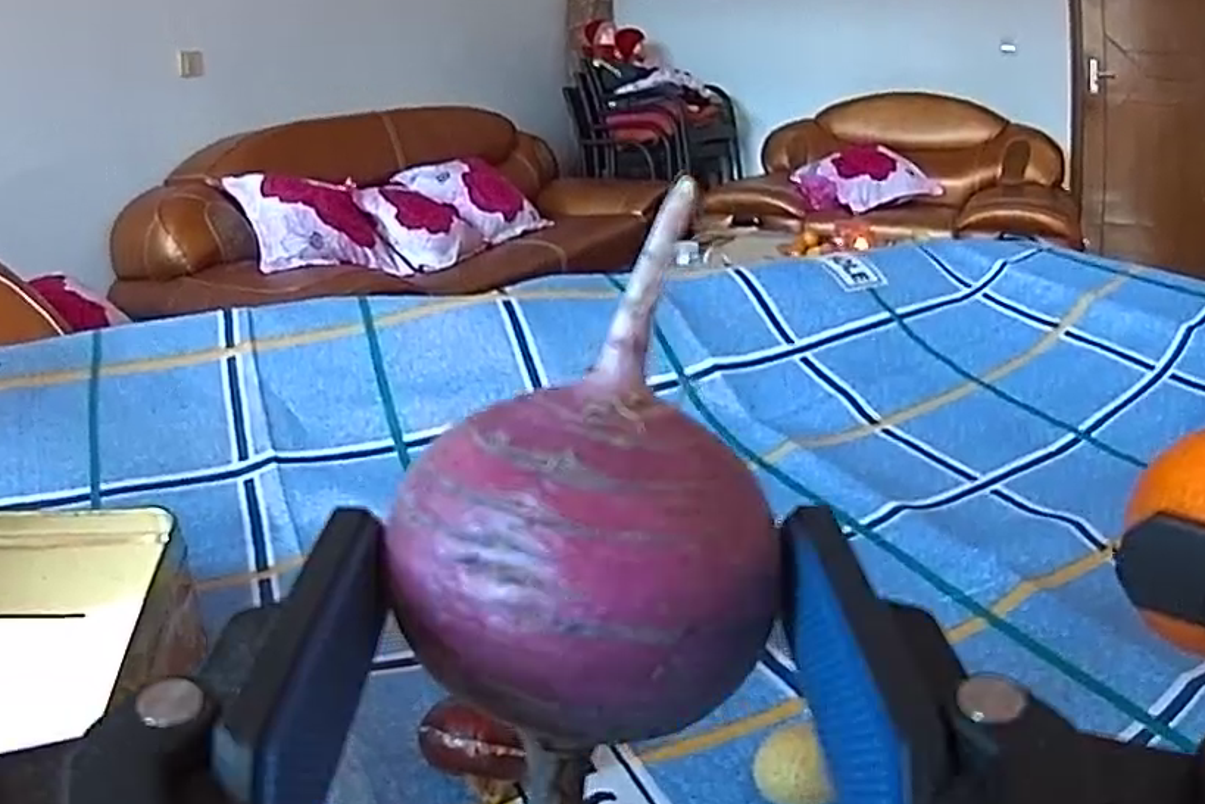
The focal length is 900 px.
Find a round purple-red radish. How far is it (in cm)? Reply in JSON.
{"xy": [586, 572], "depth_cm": 9.5}
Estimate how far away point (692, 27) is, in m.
4.465
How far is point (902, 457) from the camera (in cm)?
41.3
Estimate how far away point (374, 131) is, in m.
3.188
